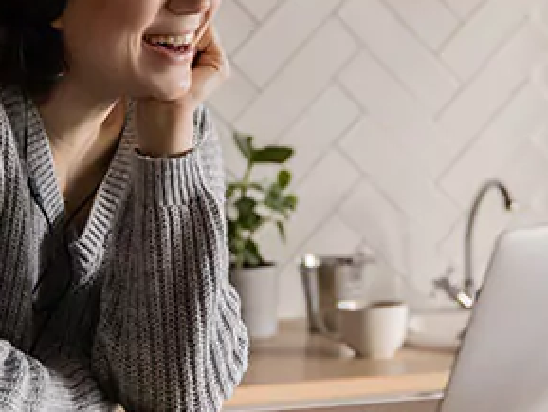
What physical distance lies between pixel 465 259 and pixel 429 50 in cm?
42

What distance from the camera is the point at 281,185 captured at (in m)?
3.25

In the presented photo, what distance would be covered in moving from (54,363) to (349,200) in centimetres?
171

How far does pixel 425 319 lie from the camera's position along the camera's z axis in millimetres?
3458

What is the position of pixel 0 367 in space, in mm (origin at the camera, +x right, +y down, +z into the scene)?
(-254, 150, 1664)

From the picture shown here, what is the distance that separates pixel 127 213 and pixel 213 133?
0.70ft

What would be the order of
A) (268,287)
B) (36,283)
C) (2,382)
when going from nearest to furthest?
(2,382)
(36,283)
(268,287)

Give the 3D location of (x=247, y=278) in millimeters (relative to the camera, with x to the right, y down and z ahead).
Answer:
(-47, 127, 3154)

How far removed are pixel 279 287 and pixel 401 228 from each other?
0.28 meters

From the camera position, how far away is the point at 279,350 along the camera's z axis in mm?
3163

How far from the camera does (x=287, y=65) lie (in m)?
3.43

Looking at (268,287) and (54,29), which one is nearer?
(54,29)

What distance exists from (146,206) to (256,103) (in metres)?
1.57

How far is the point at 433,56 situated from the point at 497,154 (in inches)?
9.7

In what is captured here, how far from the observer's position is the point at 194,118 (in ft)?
6.57

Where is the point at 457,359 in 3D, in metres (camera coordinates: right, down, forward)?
(0.13, 0.10, 1.22)

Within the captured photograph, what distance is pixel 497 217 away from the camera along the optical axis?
3616 millimetres

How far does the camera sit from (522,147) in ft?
11.9

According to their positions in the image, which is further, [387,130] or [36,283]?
[387,130]

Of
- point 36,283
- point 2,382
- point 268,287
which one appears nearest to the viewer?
point 2,382

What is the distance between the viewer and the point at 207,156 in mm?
1991

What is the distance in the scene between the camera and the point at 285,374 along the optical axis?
2947 millimetres

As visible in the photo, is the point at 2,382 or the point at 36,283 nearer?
the point at 2,382
